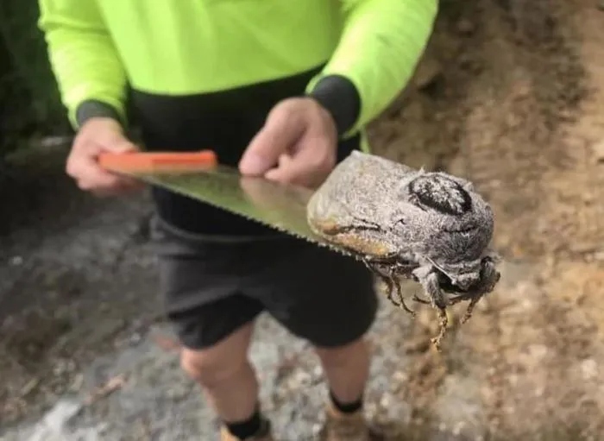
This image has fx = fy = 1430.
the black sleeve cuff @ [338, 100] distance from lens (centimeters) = 200
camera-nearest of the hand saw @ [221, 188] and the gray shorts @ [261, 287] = hand saw
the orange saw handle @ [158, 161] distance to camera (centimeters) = 196
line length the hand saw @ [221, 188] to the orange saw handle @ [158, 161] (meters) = 0.11
